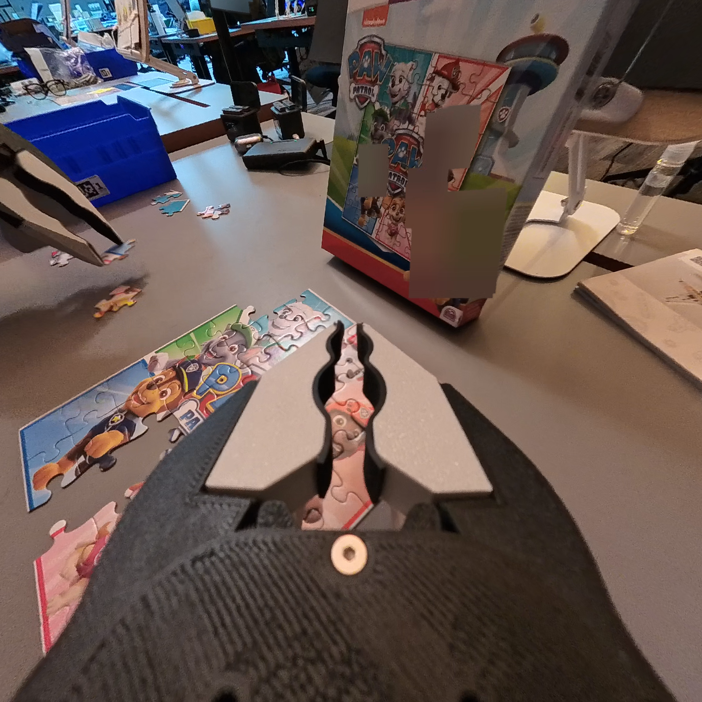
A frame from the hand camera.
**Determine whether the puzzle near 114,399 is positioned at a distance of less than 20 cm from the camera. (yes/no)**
No.

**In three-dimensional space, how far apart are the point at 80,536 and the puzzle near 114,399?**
10.2 cm.

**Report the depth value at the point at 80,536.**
18.1 cm.

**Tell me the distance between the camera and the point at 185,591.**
4.5 cm.

